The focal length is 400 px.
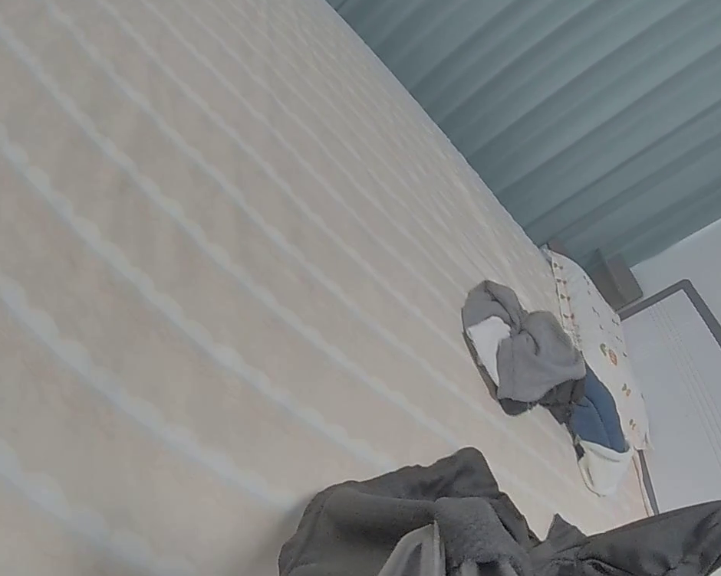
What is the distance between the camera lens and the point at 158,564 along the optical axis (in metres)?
0.188

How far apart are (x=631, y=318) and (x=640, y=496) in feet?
2.652

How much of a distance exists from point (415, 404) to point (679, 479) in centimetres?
100.8

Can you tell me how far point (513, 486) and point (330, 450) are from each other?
0.303m

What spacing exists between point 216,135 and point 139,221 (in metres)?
0.169

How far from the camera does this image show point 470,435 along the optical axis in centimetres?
46.4

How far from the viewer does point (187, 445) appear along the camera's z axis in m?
0.243

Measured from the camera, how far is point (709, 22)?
0.997 m

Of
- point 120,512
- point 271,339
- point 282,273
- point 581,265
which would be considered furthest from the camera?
point 581,265

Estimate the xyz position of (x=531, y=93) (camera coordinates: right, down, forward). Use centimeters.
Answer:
(63.4, -77.9, 138.8)

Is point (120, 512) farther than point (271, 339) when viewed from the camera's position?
No

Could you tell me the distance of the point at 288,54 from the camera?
69.1 centimetres

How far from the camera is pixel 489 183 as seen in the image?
163.4 cm

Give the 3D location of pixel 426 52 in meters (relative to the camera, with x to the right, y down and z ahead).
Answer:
(0.219, -0.916, 1.420)

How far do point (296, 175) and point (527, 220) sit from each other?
1.446 meters

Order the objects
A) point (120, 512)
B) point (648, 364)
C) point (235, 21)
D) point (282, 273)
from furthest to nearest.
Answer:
point (648, 364), point (235, 21), point (282, 273), point (120, 512)

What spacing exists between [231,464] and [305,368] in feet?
0.370

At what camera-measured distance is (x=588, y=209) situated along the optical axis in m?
1.574

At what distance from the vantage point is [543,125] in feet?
4.728

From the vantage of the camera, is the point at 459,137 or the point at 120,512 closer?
the point at 120,512

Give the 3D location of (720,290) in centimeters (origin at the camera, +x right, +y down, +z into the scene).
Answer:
(137.0, -2.6, 114.1)

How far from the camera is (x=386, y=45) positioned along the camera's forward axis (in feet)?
4.741

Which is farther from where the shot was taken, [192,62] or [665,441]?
[665,441]
